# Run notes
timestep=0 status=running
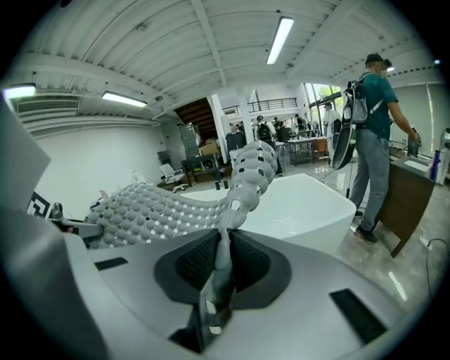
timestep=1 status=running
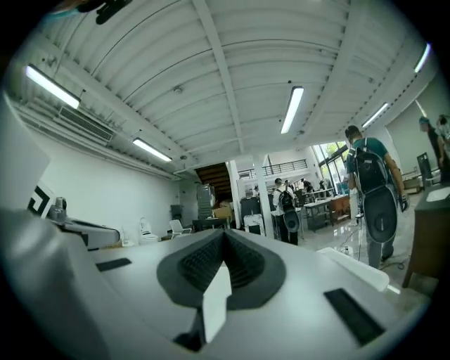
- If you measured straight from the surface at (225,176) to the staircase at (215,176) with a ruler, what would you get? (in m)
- Somewhere around 0.42 m.
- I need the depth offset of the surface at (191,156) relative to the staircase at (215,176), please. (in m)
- Close to -0.93 m.
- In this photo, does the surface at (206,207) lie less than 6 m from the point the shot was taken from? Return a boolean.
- true
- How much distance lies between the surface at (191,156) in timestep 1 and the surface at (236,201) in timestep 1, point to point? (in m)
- 2.02 m
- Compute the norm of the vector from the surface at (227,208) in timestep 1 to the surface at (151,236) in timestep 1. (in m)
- ~2.34 m
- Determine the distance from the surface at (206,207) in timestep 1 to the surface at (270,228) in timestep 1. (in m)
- 2.06 m
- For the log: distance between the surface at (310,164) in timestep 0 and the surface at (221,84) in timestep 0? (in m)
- Around 3.46 m, point to point.
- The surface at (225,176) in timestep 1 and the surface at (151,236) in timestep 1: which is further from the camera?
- The surface at (225,176) in timestep 1 is further away.
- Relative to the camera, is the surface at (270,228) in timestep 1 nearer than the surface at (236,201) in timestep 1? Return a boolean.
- true
